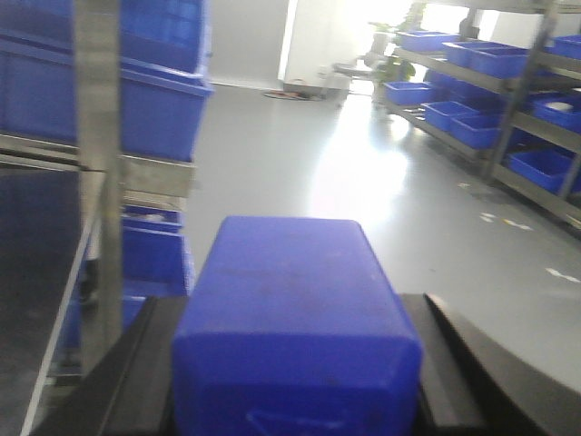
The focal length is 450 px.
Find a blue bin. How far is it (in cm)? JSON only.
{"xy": [297, 341], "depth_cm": 7.1}
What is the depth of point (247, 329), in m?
0.072
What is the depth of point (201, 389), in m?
0.069
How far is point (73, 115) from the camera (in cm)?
76.0
